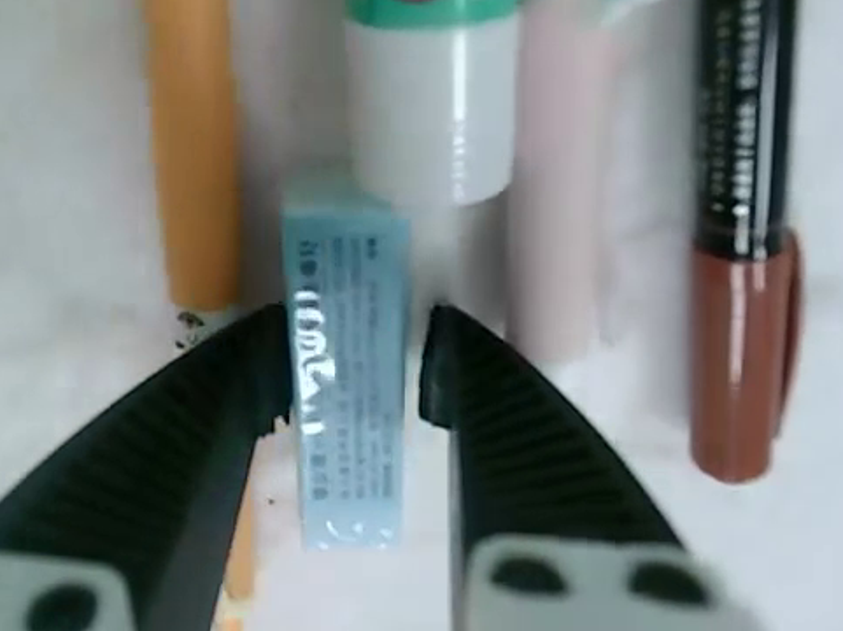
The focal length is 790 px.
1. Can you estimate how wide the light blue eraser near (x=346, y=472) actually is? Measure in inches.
0.8 inches, roughly.
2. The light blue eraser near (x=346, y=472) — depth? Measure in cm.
Maybe 15.0 centimeters.
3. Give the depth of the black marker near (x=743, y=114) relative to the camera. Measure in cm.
Depth: 12.7 centimeters.
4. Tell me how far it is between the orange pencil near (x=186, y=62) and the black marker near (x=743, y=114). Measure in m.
0.089 meters or so.
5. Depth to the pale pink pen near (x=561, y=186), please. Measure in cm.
13.3 centimeters or so.
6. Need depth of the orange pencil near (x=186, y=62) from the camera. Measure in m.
0.125 meters or so.
